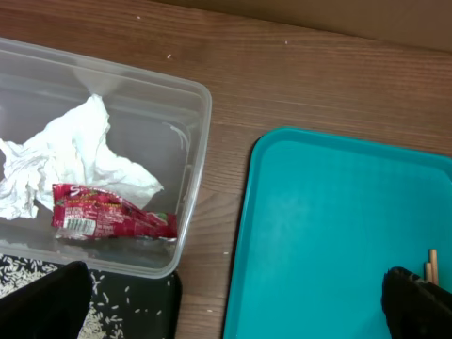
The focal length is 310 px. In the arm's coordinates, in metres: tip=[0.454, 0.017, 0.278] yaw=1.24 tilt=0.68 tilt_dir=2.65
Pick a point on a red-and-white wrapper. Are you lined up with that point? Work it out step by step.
Red-and-white wrapper: at (93, 215)
Going straight down, the gripper lands at: (207, 247)
Gap right in the picture ≈ -0.124 m
Gap up in the picture ≈ 0.034 m
Picture right, in the arm's axes = (cos(yaw), sin(yaw)) = (cos(1.24), sin(1.24)) = (0.325, 0.946)
Picture up, in the arm's axes = (-sin(yaw), cos(yaw)) = (-0.946, 0.325)
Move = gap right × picture right + gap up × picture up = -0.124 × (0.325, 0.946) + 0.034 × (-0.946, 0.325) = (-0.072, -0.106) m
Target = tip + move = (0.454, 0.017) + (-0.072, -0.106) = (0.382, -0.089) m
Distance to move = √((-0.072)² + (-0.106)²) = 0.128 m
Lined up (within 0.02 m)? 0.128 ≥ 0.02, so no
